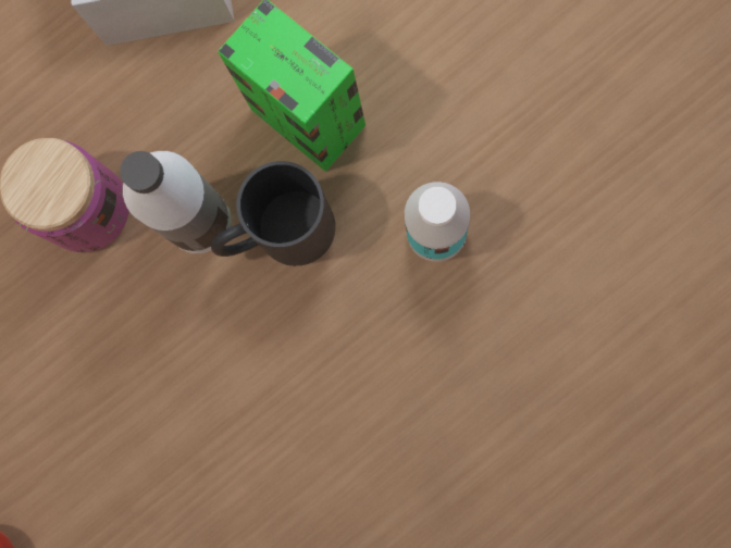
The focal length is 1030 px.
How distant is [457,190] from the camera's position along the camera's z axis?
865mm

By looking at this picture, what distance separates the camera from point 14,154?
2.856 ft

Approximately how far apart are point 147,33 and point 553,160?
0.40 metres

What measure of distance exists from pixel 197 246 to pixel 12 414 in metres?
0.23

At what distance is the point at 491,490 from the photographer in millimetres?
913

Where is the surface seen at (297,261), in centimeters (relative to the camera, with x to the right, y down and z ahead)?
(-6.1, -1.1, 92.7)

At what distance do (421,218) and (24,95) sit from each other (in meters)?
0.42

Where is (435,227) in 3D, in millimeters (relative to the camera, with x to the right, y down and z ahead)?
(57, -38, 845)

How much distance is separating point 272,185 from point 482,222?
0.639ft

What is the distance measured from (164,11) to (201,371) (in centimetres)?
33.0

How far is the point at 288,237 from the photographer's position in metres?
0.95

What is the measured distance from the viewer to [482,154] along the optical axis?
95.7 centimetres

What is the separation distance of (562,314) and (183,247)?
1.138 ft

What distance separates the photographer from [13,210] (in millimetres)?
864

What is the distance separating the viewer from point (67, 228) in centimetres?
87.6

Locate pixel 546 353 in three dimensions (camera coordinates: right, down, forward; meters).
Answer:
(0.162, 0.072, 0.927)

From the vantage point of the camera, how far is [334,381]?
0.94m

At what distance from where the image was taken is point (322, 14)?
38.82 inches
